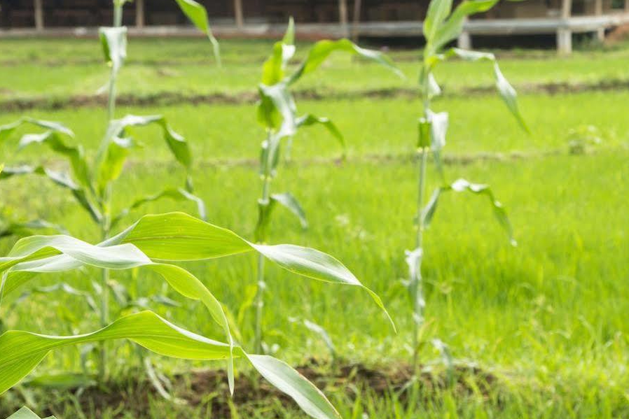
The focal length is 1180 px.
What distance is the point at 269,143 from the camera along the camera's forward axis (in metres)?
3.22

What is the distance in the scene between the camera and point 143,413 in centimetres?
324

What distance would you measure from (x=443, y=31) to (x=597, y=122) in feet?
22.5

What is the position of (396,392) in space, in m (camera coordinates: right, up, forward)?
(0.23, -0.51, 3.31)

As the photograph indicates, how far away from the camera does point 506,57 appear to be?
57.8ft

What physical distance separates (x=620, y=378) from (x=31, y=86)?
11.4 m

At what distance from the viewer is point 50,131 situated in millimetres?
3214

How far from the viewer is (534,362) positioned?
3.36 metres

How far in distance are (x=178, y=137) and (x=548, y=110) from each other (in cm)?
795

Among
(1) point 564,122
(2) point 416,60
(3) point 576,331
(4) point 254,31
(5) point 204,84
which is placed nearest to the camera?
(3) point 576,331

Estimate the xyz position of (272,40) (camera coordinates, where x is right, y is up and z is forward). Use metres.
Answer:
(-0.73, 2.91, 20.24)

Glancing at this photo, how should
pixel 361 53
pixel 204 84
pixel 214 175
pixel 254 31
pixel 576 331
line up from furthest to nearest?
pixel 254 31 → pixel 204 84 → pixel 214 175 → pixel 576 331 → pixel 361 53

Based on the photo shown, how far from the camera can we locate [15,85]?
13765 mm

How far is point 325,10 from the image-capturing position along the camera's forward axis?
2176 cm

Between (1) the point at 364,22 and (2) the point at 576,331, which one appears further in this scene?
(1) the point at 364,22

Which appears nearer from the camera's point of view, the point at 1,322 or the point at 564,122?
the point at 1,322

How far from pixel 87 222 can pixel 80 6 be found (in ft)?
56.1

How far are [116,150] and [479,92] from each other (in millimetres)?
9672

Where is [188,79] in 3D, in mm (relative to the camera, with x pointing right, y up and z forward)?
(-1449, 1516, 13811)

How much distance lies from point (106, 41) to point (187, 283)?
2.08m

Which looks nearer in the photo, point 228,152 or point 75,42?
point 228,152

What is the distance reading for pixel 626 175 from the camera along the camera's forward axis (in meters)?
7.03

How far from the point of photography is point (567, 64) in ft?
50.2
